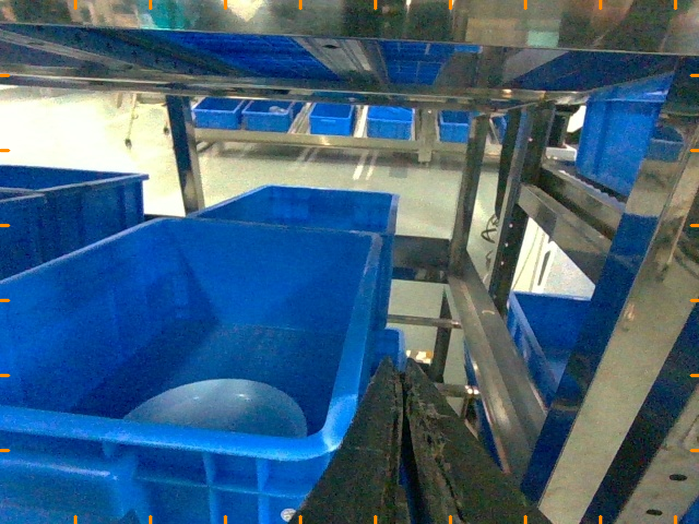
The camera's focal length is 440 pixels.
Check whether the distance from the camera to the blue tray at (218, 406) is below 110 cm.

Yes

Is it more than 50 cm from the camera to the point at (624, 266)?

No

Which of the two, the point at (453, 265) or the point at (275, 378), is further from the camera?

point at (453, 265)

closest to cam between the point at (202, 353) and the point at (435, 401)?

point at (435, 401)

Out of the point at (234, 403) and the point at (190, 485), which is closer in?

point at (190, 485)

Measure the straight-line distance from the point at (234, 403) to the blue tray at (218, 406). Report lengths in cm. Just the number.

1.7

